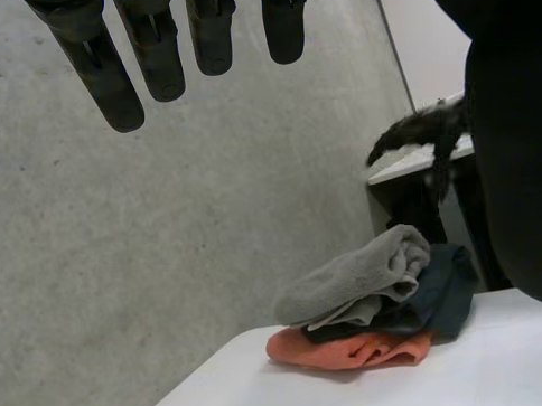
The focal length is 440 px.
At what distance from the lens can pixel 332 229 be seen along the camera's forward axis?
4.740 ft

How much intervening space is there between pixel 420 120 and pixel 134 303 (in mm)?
566

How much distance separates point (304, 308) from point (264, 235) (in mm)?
545

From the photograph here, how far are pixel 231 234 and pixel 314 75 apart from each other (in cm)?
83.4

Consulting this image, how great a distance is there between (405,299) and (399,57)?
2215 millimetres

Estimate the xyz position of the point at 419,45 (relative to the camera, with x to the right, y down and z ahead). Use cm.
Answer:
(82.0, -87.1, 242.3)

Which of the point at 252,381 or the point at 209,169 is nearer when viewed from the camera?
the point at 252,381

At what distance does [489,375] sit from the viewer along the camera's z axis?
472 millimetres

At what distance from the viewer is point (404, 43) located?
8.049 ft

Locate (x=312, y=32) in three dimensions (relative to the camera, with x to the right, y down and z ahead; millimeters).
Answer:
(163, -650, 1711)

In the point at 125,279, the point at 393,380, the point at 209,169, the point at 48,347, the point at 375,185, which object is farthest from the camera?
the point at 375,185

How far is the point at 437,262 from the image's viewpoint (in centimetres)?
62.9

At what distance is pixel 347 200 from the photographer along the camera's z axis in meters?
1.595

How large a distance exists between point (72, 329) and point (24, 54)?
454mm

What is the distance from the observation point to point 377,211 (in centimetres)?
180.2

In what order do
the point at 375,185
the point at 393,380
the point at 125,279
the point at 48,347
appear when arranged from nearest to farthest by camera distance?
the point at 393,380
the point at 48,347
the point at 125,279
the point at 375,185

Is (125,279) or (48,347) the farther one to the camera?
(125,279)

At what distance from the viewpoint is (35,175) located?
2.330 feet

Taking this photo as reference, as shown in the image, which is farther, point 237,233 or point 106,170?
point 237,233

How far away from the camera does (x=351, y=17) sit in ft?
6.966

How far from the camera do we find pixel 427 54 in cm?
241.2

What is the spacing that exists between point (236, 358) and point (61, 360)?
0.301m

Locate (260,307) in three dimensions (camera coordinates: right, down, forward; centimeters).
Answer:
(-2.5, 25.3, 105.8)
